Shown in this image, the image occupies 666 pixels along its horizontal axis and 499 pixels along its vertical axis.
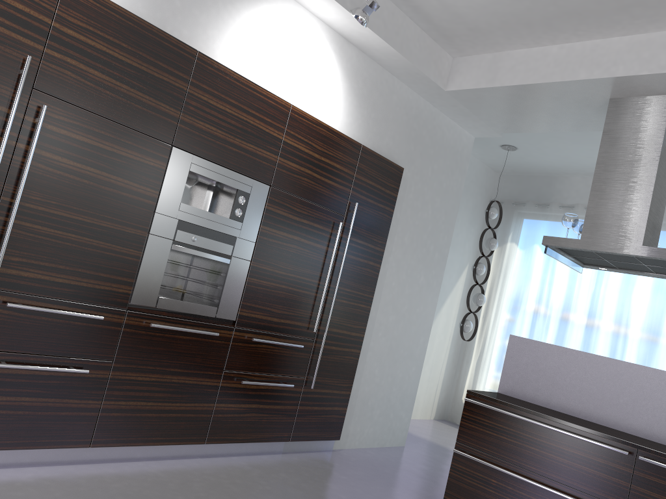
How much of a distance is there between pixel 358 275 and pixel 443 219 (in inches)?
54.4

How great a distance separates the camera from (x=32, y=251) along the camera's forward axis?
2.92 metres

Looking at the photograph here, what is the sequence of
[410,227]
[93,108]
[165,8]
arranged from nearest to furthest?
[93,108] → [165,8] → [410,227]

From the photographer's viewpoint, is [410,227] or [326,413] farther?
[410,227]

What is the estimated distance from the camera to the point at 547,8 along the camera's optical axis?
12.9 ft

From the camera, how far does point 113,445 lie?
3.37 metres

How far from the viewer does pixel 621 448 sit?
3.30 meters

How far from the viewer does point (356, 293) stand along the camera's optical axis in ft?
15.7

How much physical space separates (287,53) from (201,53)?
0.75 metres

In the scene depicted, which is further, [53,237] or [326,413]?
[326,413]

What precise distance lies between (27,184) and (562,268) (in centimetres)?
618

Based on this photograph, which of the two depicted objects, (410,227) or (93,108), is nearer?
(93,108)

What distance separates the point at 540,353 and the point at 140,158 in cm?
304

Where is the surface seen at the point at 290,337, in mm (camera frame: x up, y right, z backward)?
(-657, -317, -4298)

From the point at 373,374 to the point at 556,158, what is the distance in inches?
143

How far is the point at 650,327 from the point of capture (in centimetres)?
639

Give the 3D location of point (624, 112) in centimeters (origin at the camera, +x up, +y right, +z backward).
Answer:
(101, 215, -425)

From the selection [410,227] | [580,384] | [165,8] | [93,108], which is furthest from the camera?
[410,227]

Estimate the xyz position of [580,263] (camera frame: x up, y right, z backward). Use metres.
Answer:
(-0.12, 2.10, -4.90)

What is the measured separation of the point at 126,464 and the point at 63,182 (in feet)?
5.56

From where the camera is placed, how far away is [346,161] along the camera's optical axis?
4.52 metres

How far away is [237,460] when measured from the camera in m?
3.99

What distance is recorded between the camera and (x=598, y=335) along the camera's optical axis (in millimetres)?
6778
